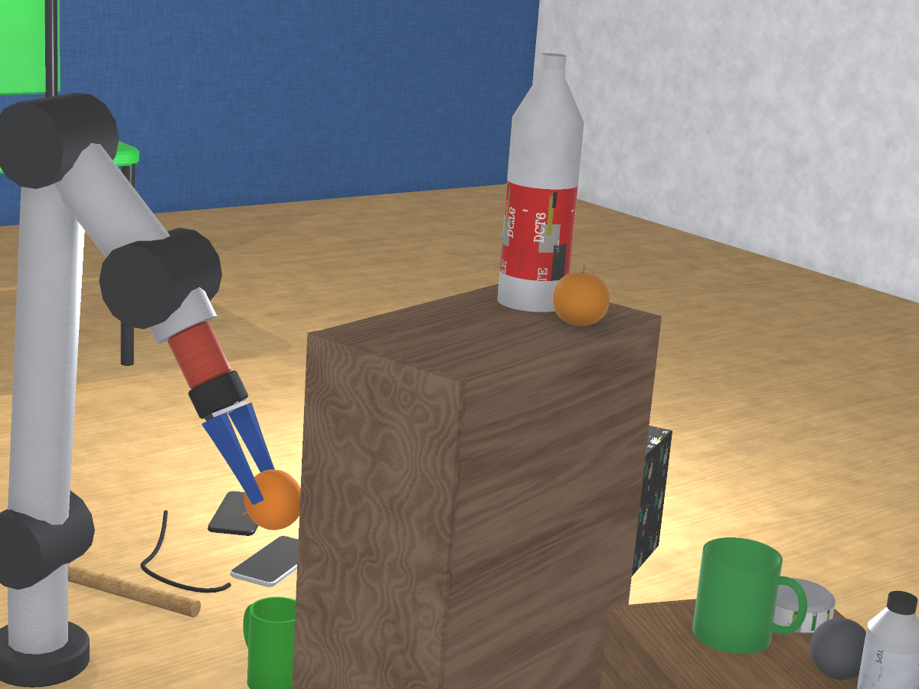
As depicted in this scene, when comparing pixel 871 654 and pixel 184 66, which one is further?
pixel 184 66

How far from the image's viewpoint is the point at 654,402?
10.666ft

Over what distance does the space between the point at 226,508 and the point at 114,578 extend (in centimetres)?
33.7

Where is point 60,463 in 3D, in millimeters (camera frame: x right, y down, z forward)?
(-503, 150, 1925)

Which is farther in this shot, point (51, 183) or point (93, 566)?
point (93, 566)

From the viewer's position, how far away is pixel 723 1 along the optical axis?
4.645 m

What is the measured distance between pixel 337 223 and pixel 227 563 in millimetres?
2398

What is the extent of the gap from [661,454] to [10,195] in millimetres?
2524

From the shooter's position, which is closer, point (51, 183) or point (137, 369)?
point (51, 183)

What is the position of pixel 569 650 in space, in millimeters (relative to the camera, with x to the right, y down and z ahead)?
(139, 386, 1926)

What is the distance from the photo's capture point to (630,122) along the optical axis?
197.82 inches

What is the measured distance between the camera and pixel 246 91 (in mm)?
4686

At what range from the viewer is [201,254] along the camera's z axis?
1823 mm

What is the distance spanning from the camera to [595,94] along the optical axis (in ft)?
16.861

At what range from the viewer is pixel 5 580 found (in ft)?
6.393

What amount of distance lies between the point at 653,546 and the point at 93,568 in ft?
2.942

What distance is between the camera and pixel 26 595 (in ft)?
6.446
